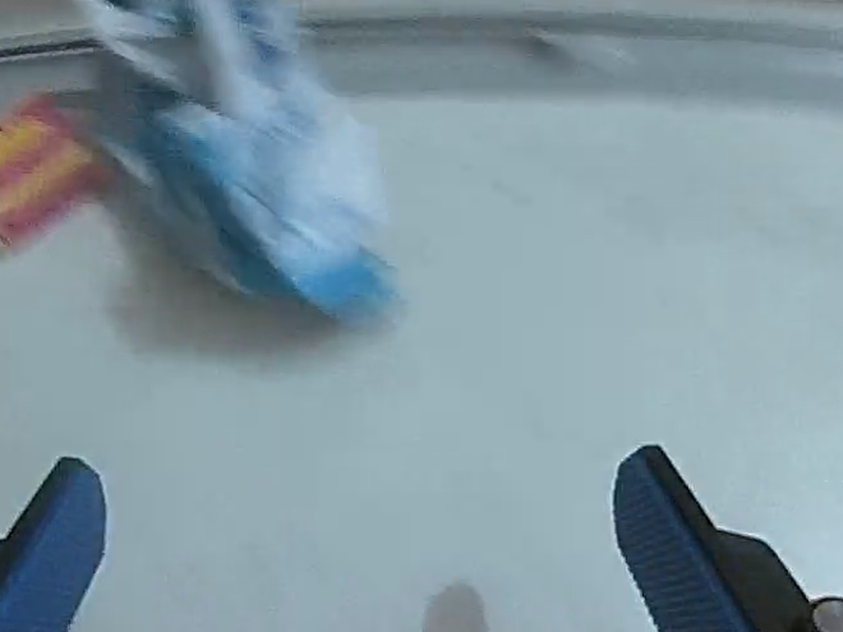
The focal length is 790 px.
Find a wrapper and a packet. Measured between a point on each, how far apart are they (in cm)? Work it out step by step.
Wrapper: at (238, 152), depth ≈ 18.8 cm
Packet: at (21, 176), depth ≈ 23.8 cm
Gap across the image ≈ 8.1 cm
Depth gap = 23.8 - 18.8 = 5.0 cm
Total distance = √(gap across the image² + depth gap²) = √(8.1² + 5.0²) = 9.5 cm
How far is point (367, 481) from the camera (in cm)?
17.8
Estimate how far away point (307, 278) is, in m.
0.19
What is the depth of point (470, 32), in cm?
28.3
